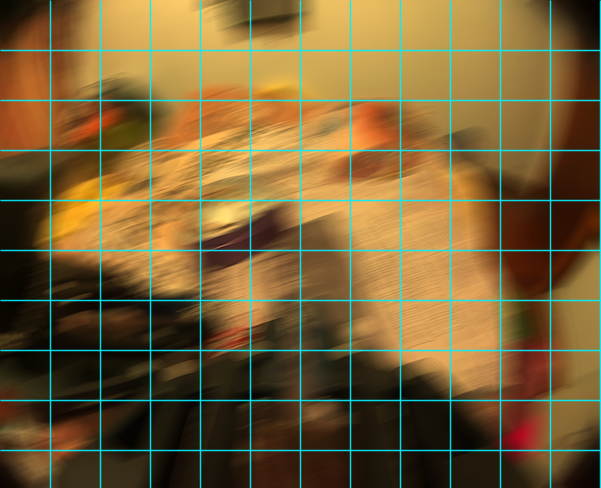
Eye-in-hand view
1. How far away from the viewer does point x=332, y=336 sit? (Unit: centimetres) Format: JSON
{"result_cm": 8.8}
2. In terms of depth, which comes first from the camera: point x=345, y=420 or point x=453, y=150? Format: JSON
{"result": "point x=345, y=420"}
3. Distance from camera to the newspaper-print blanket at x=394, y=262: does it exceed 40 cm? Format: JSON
{"result": false}
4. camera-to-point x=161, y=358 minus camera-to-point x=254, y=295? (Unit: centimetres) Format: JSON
{"result_cm": -7.4}
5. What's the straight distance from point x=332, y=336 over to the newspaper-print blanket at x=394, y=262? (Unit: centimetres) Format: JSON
{"result_cm": 11.3}
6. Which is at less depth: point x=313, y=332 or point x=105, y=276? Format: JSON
{"result": "point x=313, y=332"}
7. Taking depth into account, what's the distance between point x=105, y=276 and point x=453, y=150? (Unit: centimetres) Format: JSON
{"result_cm": 145.0}
